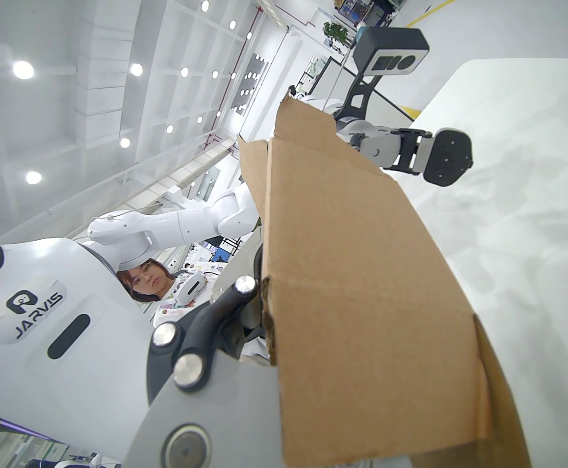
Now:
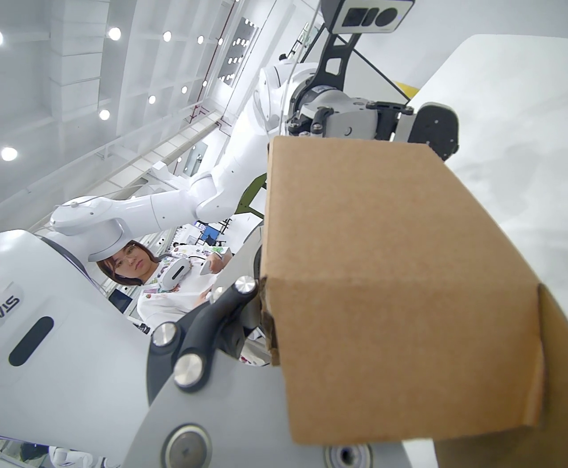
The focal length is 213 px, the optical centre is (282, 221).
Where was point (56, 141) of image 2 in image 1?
[78, 166]
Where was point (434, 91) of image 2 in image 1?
[435, 112]
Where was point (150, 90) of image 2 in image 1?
[168, 120]
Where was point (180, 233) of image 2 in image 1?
[191, 255]
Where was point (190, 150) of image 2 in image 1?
[203, 175]
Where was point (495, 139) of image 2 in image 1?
[494, 148]
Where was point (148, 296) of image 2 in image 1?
[164, 311]
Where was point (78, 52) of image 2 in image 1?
[103, 86]
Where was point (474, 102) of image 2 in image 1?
[473, 118]
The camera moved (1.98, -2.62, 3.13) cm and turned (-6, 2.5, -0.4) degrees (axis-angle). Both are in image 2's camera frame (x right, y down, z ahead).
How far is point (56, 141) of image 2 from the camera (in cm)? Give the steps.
Same point in image 1: (78, 166)
Lens distortion: too large to triangulate
Depth ≈ 345.5 cm
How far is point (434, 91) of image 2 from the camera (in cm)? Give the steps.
Same point in image 1: (435, 112)
Lens distortion: too large to triangulate
Depth ≈ 37.9 cm
